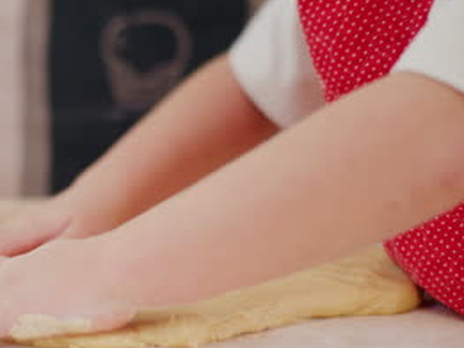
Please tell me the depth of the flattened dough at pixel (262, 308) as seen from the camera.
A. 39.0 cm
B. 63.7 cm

B.

